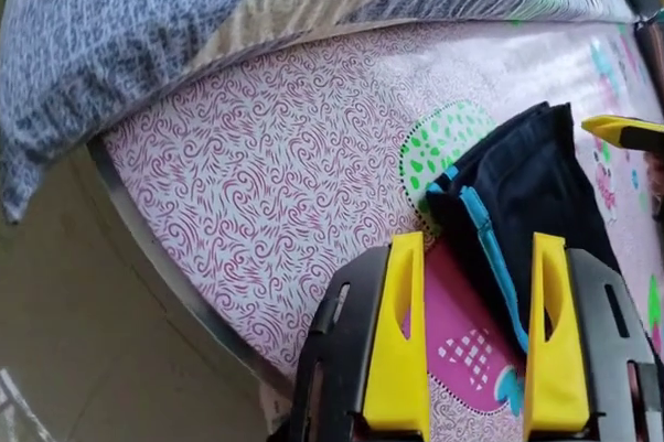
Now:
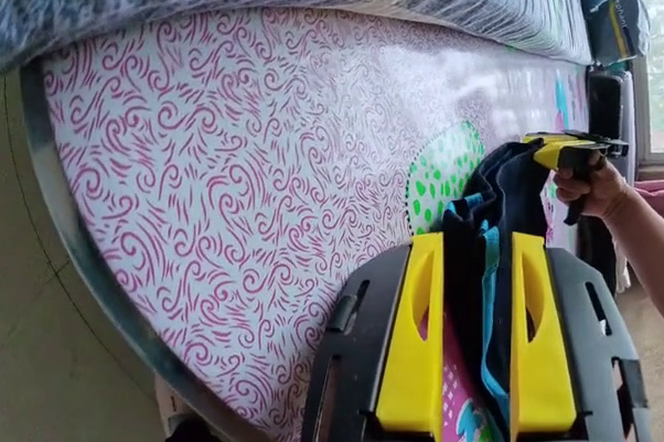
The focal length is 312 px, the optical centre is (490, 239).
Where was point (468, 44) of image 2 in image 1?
[452, 31]
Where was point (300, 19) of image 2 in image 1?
[273, 60]
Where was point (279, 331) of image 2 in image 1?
[286, 286]
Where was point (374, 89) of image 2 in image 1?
[351, 93]
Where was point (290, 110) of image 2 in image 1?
[278, 126]
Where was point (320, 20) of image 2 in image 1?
[290, 55]
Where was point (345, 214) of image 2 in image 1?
[338, 194]
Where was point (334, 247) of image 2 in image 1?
[330, 221]
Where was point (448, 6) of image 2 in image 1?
[389, 6]
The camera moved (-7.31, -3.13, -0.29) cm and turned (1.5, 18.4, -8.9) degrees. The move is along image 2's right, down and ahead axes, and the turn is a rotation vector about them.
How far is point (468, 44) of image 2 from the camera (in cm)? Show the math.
In image 1: (452, 31)
Lens distortion: too large to triangulate
Estimated depth ~ 28.3 cm
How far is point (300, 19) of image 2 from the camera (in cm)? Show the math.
In image 1: (273, 60)
Lens distortion: too large to triangulate
Estimated depth ~ 11.2 cm
